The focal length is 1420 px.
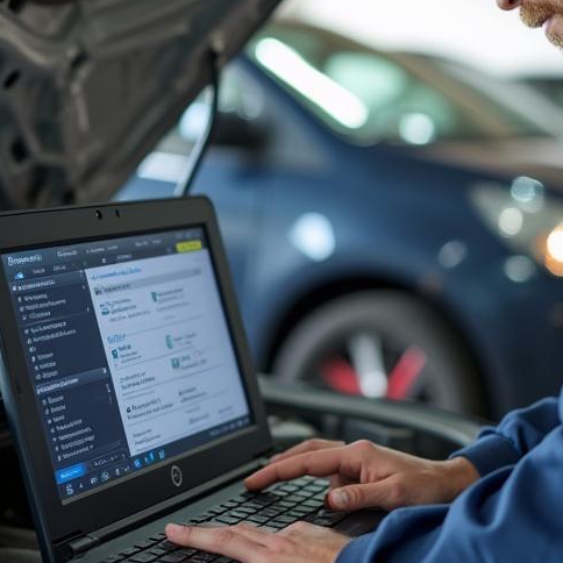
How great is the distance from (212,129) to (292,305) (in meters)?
2.07

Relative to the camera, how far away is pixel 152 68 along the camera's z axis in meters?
2.49

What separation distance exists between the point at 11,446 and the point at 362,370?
2601 millimetres

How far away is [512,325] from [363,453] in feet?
7.91

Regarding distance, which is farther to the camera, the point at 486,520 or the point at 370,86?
the point at 370,86

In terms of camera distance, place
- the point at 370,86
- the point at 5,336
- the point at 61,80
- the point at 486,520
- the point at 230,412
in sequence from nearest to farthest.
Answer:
the point at 486,520 → the point at 5,336 → the point at 230,412 → the point at 61,80 → the point at 370,86

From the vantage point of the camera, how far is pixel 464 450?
179 cm

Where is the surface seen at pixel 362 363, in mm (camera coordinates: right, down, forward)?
(252, 255, 4413)

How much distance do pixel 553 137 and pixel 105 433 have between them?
353 cm

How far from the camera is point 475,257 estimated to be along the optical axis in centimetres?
422

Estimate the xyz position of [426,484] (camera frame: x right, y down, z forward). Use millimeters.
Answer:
(176, 247, 1725)

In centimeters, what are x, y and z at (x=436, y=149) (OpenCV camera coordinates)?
(50, -42, 453)

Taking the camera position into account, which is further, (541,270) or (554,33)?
(541,270)

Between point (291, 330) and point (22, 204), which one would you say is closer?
point (22, 204)

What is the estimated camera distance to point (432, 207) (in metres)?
4.33

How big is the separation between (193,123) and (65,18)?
8.59 ft

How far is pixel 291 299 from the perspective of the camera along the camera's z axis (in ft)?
14.8

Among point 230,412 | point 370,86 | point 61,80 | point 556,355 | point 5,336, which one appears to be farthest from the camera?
point 370,86

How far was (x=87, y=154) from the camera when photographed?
2.50m

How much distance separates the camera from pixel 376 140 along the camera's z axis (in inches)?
179

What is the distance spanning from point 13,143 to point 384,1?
14.4 meters

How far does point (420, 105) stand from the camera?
4.86 m

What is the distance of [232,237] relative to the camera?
15.0ft
